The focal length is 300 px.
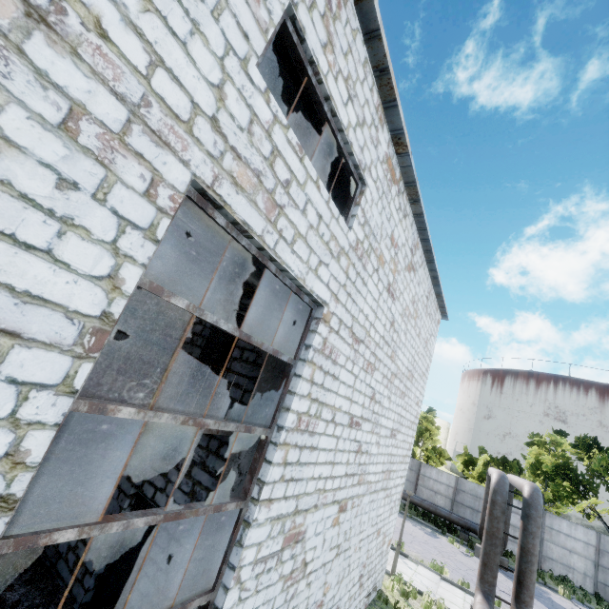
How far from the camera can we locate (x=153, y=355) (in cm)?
784

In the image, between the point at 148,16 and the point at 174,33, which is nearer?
the point at 148,16

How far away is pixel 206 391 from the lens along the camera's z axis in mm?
7203

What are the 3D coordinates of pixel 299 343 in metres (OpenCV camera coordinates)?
(-0.08, 0.63, 4.86)

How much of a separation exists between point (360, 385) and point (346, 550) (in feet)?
14.2

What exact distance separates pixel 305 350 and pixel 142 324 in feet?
19.6

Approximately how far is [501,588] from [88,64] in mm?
23697

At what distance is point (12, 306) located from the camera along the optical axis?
1.85 meters

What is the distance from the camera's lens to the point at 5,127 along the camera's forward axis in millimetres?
1724

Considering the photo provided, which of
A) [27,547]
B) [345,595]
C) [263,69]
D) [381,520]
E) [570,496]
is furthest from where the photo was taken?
[570,496]

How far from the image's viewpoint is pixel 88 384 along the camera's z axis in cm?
866

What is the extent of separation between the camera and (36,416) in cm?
202

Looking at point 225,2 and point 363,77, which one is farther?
point 363,77

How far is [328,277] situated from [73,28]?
3823 mm

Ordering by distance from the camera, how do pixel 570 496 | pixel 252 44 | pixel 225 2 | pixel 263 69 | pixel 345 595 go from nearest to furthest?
pixel 225 2 → pixel 252 44 → pixel 263 69 → pixel 345 595 → pixel 570 496

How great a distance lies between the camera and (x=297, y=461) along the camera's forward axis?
4.94 m

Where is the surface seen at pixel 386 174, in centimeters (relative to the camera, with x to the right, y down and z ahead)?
(175, -277, 649)

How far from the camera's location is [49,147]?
1891 millimetres

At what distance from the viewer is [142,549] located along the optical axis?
21.6ft

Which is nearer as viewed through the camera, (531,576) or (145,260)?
(145,260)

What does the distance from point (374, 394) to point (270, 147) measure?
6247mm

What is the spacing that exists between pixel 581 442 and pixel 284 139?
111 ft

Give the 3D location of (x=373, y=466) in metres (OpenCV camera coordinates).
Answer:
(1.92, 4.50, 8.45)
